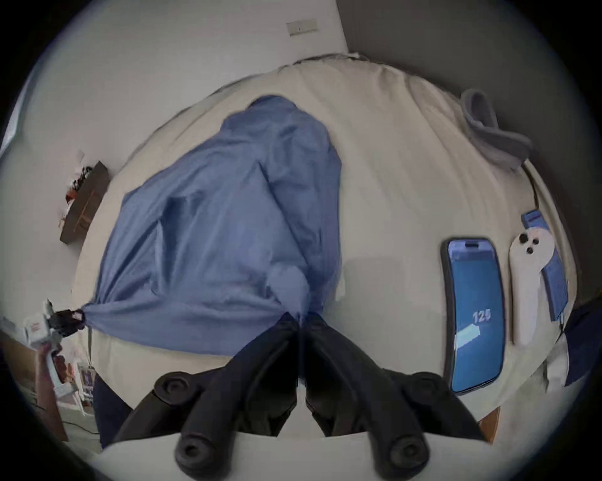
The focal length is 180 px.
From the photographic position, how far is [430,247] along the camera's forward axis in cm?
16.5

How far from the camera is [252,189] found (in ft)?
0.75

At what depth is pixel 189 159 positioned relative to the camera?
33.0 cm

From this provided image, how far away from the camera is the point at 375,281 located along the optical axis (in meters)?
0.17

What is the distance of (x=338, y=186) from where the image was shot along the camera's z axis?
0.712ft

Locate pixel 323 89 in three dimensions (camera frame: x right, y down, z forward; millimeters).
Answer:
(68, -455, 408)

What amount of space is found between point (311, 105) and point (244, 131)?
7.40 inches

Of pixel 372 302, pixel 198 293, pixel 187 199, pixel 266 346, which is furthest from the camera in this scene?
pixel 187 199

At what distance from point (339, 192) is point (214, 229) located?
0.17m

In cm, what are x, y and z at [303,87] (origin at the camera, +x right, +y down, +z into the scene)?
(0.9, -51.1, 45.0)

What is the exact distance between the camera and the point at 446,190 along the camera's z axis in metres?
0.18

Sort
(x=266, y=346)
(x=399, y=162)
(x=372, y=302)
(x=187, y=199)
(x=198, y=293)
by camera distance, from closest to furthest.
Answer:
(x=266, y=346), (x=372, y=302), (x=198, y=293), (x=399, y=162), (x=187, y=199)

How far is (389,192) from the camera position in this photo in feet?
0.66

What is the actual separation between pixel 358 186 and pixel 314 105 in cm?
29.7

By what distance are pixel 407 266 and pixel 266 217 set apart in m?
0.17

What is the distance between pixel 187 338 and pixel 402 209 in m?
0.31

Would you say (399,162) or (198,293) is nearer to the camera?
(198,293)

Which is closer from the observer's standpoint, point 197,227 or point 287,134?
point 197,227

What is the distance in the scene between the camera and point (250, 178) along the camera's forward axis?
239 millimetres

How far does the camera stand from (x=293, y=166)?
236mm

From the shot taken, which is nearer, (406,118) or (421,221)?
(421,221)

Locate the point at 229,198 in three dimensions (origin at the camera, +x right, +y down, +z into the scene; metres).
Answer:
(-0.099, -0.060, 0.233)

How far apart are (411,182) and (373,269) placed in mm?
131
